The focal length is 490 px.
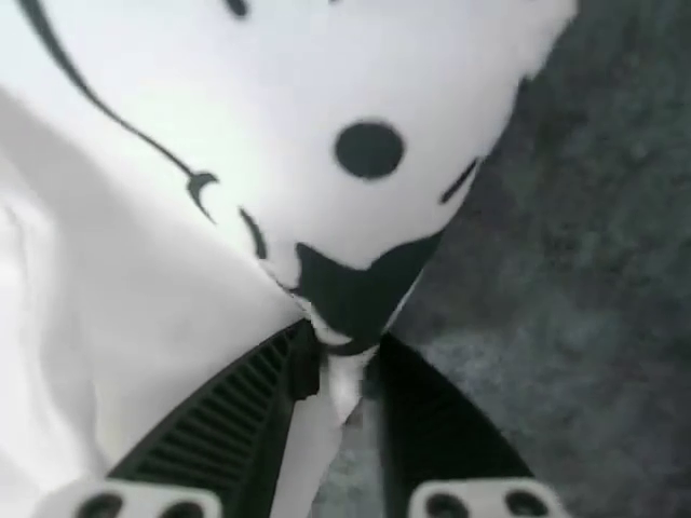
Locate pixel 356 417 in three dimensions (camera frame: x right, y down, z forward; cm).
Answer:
(0.0, 4.3, 13.2)

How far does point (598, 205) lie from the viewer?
0.10 metres

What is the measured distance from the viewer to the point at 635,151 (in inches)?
3.66

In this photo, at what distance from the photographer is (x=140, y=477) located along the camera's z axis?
7.9 centimetres

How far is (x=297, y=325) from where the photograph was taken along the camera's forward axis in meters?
0.12

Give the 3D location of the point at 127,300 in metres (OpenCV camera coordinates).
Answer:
(-0.055, 0.010, 0.119)

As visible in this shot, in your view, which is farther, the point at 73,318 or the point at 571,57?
the point at 73,318

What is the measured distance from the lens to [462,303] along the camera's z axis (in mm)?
115

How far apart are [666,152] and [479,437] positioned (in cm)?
6.5

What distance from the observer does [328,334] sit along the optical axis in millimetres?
119

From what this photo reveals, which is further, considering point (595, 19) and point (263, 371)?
point (263, 371)

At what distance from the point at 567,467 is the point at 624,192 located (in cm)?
9.0

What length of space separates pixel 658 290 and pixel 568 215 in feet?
0.10

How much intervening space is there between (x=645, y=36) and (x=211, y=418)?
10.3cm

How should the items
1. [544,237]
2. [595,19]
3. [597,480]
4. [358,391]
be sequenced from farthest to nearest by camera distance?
[597,480], [358,391], [544,237], [595,19]

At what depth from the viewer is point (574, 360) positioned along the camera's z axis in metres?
0.12

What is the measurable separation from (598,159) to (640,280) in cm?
3.3

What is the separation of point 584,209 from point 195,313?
92 millimetres

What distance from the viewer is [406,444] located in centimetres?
9.1

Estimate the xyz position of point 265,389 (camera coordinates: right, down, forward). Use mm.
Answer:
(-19, 27, 102)

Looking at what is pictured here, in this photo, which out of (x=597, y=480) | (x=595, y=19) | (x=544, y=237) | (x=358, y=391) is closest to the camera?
(x=595, y=19)

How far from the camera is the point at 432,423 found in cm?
9.6

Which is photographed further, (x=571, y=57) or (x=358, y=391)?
(x=358, y=391)
